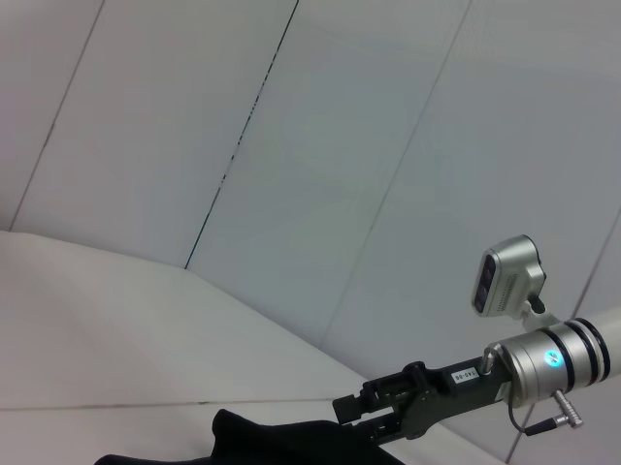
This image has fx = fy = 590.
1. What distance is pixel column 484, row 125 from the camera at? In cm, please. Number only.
104.9
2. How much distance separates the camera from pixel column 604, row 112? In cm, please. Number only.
95.1
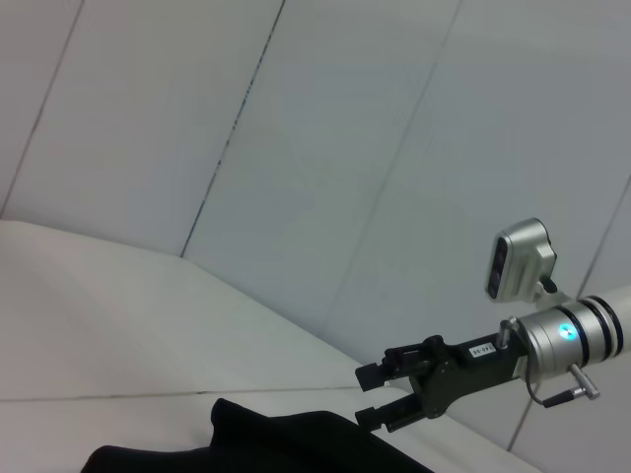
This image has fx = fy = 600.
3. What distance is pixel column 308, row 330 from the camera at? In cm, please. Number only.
113.9
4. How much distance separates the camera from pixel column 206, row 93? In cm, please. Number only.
124.4
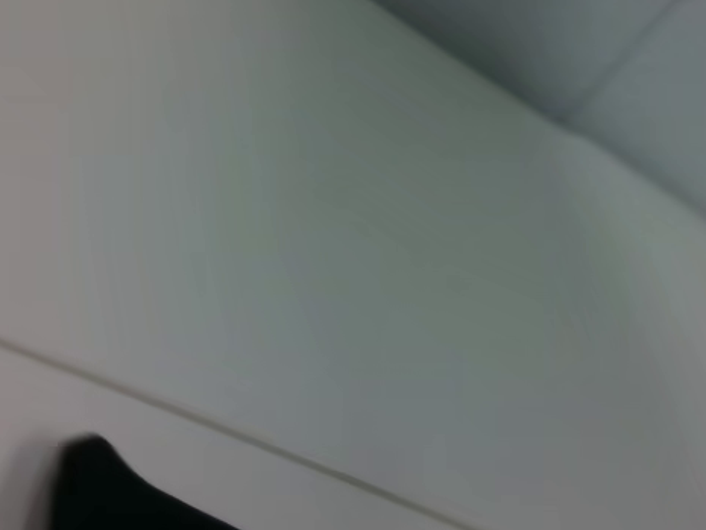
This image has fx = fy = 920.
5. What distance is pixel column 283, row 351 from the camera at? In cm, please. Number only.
35.8
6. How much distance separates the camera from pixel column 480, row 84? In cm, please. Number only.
77.6
